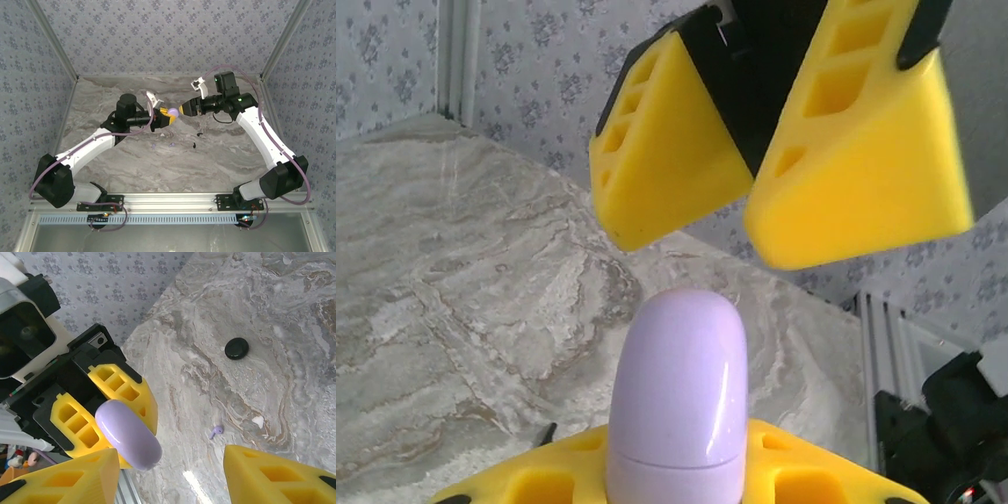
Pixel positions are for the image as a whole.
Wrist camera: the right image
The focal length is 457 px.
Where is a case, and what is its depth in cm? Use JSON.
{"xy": [681, 396], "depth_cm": 6.0}
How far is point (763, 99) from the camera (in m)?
0.157
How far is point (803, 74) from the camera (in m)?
0.086
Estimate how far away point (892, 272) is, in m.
0.693
